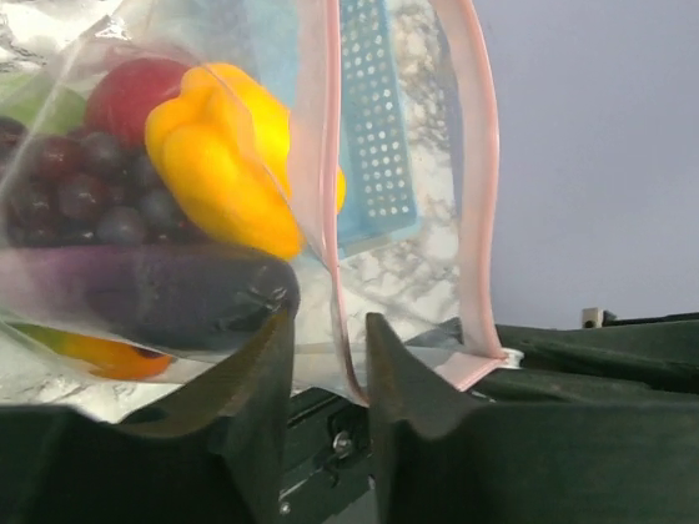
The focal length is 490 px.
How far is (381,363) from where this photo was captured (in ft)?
0.33

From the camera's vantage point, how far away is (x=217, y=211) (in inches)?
7.99

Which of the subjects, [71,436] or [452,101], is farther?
[452,101]

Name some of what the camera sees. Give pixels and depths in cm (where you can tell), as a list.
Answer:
- red tomato (136, 86)
- purple eggplant (161, 306): 17.3 cm

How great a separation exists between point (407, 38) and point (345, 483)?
2.054ft

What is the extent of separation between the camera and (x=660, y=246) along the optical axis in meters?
0.69

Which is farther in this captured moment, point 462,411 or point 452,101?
point 452,101

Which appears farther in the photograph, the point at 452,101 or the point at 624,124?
the point at 452,101

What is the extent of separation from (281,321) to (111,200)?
0.444 feet

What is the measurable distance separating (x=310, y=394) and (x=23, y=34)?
414 mm

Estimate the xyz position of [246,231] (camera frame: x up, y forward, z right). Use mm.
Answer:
(13, 204, -43)

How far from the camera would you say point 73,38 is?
1.206 feet

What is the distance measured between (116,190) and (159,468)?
20.6 centimetres

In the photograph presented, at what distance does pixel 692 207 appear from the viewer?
65.8cm

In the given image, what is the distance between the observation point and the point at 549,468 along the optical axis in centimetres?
3.0

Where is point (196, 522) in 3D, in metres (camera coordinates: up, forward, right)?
(-0.032, 0.060, -0.019)

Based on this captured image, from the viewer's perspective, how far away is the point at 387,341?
0.375 ft

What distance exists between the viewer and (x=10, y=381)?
1.075ft
